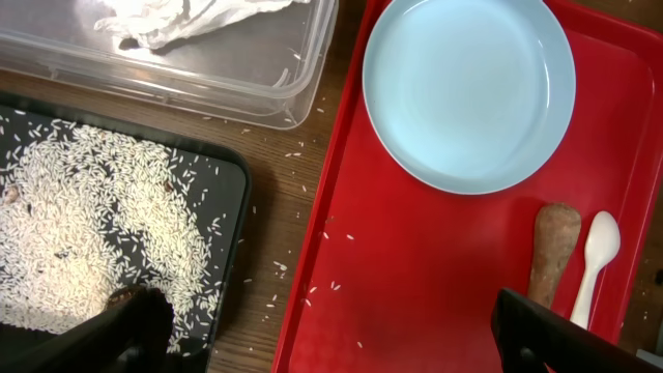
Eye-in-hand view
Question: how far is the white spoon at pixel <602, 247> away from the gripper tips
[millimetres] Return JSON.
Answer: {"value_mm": 325}

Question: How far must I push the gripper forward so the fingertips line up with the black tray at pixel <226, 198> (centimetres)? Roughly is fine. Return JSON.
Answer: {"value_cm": 17}

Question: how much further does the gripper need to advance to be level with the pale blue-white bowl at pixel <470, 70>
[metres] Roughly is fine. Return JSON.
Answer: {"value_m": 0.24}

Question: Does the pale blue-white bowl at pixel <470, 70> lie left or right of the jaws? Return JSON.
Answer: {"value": "right"}

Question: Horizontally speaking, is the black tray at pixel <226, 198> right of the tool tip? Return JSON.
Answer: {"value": false}

